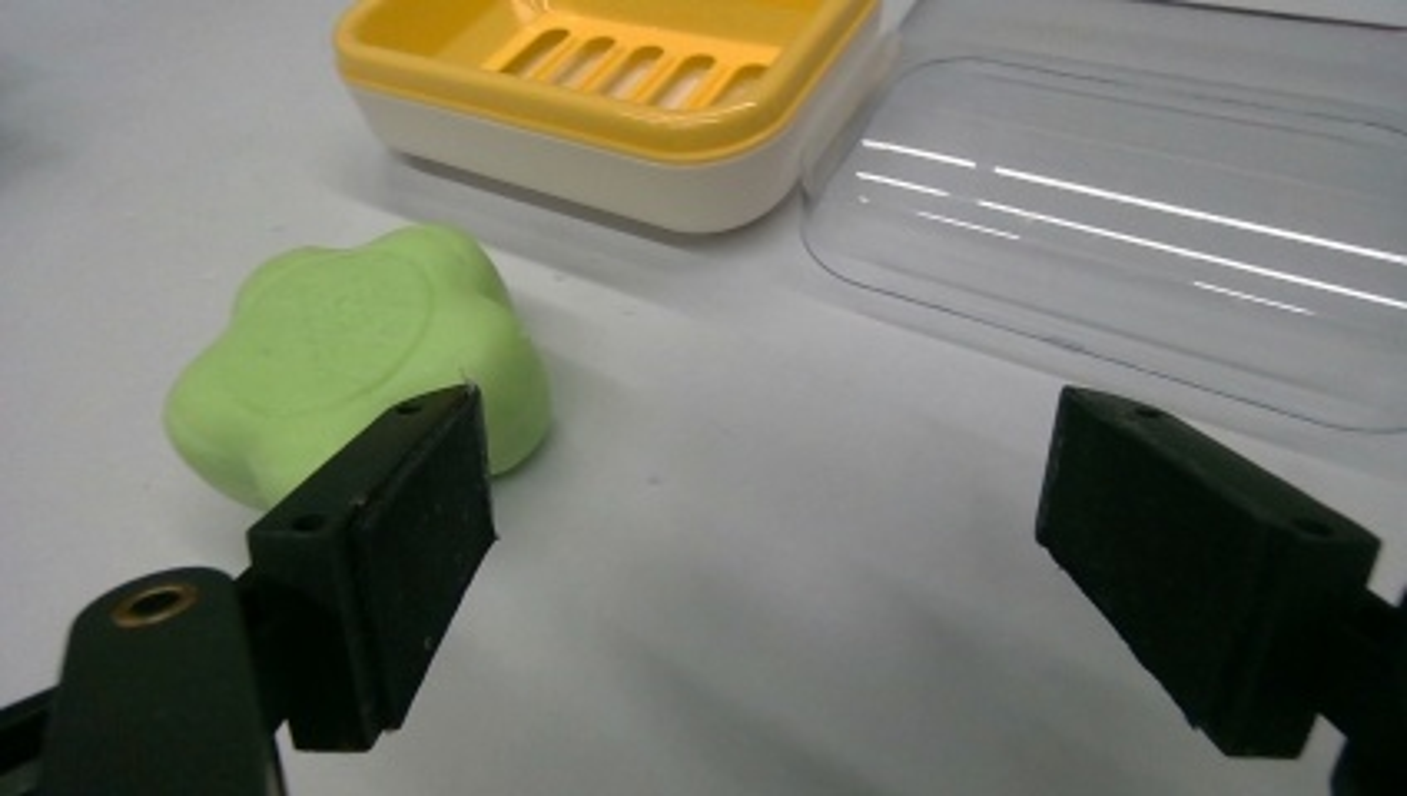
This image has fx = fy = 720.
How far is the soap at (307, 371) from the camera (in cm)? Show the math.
Real size ≈ 6.4 cm
Edges: (166, 392), (530, 340)
Size in the image = √((530 - 166)² + (392 - 340)²) = 368 px
Depth = focal length · real size / size in the image = 720 · 6.4 / 368 = 12.5 cm
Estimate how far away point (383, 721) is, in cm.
6.7
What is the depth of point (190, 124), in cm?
24.1
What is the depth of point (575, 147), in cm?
16.0
